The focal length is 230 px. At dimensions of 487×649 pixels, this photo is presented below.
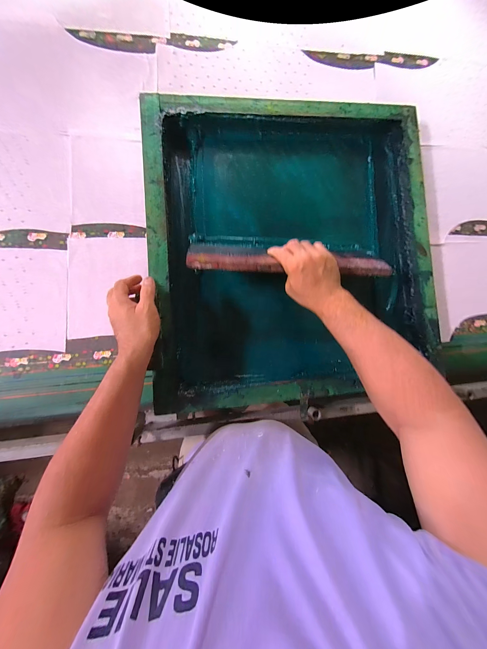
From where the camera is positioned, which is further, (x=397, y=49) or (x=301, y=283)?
(x=397, y=49)

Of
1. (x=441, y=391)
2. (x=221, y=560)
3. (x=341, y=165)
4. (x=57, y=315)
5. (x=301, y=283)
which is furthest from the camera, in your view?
(x=341, y=165)

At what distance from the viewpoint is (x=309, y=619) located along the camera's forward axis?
0.163m

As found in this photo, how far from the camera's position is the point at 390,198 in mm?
595

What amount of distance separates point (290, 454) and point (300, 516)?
4.25 inches

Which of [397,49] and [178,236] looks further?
[397,49]

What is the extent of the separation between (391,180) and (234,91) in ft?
1.441

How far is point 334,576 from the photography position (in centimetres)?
18.3

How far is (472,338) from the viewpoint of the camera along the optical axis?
0.594m

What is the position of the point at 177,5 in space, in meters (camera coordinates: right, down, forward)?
(-0.153, -0.738, 0.541)

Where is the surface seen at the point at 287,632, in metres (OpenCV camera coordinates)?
(0.030, 0.209, 0.159)

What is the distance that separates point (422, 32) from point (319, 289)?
845 mm

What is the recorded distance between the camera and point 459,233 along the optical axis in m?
0.607

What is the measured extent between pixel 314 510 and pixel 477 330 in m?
0.667

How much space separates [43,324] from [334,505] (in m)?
0.585

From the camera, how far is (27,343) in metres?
0.470

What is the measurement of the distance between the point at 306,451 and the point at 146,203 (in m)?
0.541

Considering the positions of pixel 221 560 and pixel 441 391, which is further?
pixel 441 391

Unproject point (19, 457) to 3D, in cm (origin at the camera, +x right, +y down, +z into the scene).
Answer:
(-44.6, 26.5, 46.6)

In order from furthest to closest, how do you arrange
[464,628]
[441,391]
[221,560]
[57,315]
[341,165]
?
[341,165] → [57,315] → [441,391] → [221,560] → [464,628]

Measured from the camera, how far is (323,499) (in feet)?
0.818

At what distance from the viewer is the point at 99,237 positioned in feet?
1.642

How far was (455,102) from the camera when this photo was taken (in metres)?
0.636
